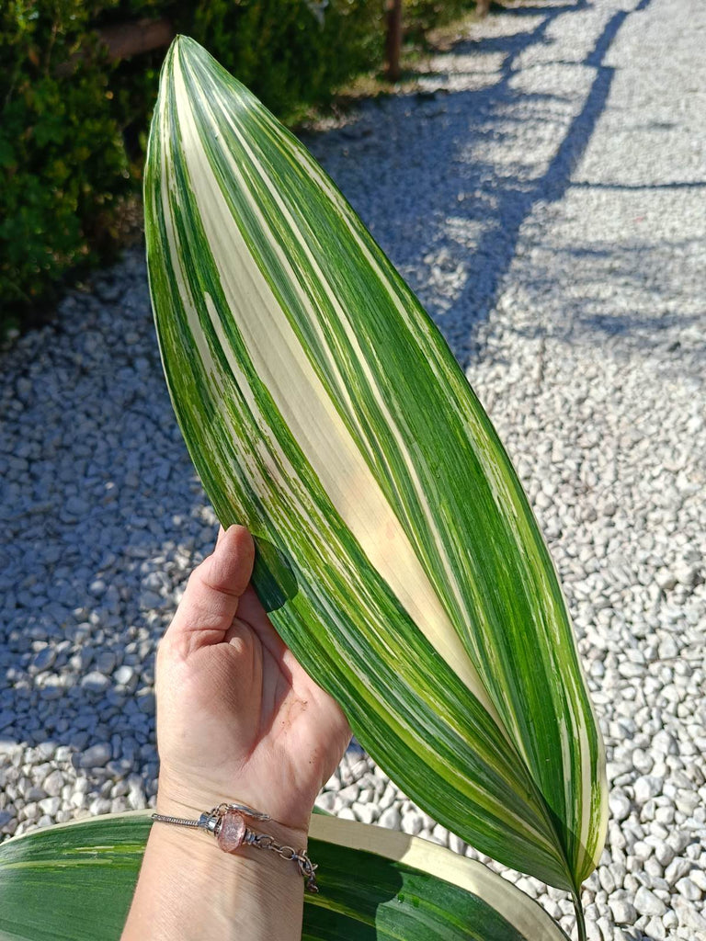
* **the surface at (530, 672) to the silver chain @ (249, 837) dist:** 12.5 cm
* **true distance the surface at (545, 746) to the surface at (543, 613):** 4.8 cm
* **lens-to-silver chain @ (249, 837) distance:** 43.6 cm
* **camera range to the surface at (543, 613):** 42.3 cm
* **the surface at (199, 272) z-depth:** 43.6 cm
